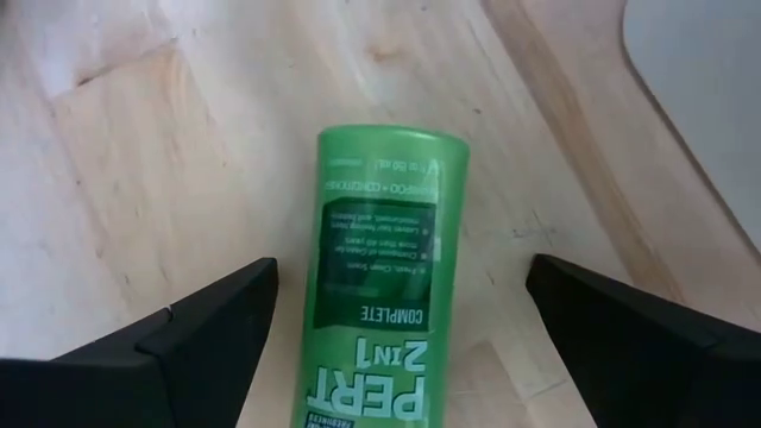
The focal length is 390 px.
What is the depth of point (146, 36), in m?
0.12
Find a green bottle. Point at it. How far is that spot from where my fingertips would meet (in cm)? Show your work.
Where the fingertips would meet: at (416, 278), depth: about 10.9 cm
Green bottle: at (392, 168), depth: about 8.4 cm
Forward = object depth - fingertip depth = 8.4 - 10.9 = -2.5 cm
Right of the fingertips: about -0.7 cm
Down from the fingertips: about -2.8 cm
Total distance = sqrt(forward^2 + right^2 + down^2) = sqrt((-2.5)^2 + (-0.7)^2 + (-2.8)^2) = 3.8 cm
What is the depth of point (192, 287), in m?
0.11
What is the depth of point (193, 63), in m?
0.12
